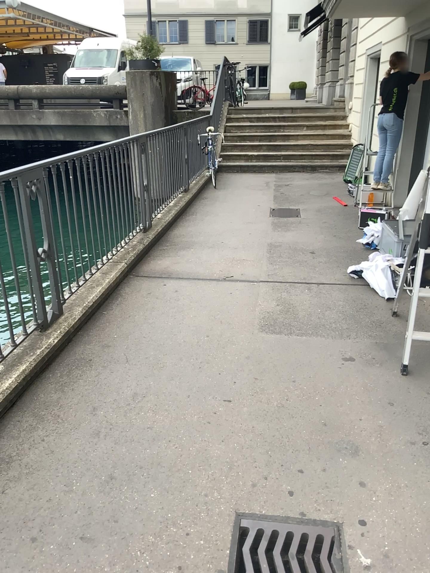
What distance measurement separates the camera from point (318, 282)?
4.12 metres

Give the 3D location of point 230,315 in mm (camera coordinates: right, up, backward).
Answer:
(122, -261, -3512)

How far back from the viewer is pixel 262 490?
2.00m

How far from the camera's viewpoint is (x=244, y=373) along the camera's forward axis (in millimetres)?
2789

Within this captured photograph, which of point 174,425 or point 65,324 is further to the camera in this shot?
point 65,324

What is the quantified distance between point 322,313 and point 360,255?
4.83 ft

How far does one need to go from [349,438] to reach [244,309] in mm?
1516

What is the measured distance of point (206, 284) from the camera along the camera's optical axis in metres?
4.08

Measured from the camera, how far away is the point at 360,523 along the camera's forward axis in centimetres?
183

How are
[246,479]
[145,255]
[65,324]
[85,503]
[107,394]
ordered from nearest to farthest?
[85,503] < [246,479] < [107,394] < [65,324] < [145,255]

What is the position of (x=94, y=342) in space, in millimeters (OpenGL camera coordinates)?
(-789, -409, -3133)

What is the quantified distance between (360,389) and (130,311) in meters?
1.77

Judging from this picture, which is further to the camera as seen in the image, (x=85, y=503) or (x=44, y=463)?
(x=44, y=463)

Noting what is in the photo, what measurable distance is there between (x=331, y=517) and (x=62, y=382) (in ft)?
5.24

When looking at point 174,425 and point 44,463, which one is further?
point 174,425

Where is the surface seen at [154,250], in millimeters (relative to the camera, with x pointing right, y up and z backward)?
(-609, 302, -4879)

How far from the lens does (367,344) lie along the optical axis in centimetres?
308

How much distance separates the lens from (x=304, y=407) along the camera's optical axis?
2.49 meters

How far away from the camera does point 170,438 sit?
227cm

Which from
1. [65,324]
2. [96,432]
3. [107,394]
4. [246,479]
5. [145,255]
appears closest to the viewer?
[246,479]

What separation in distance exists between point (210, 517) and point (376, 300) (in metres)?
2.40

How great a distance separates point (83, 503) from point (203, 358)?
1.21m

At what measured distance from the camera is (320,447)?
7.27 ft
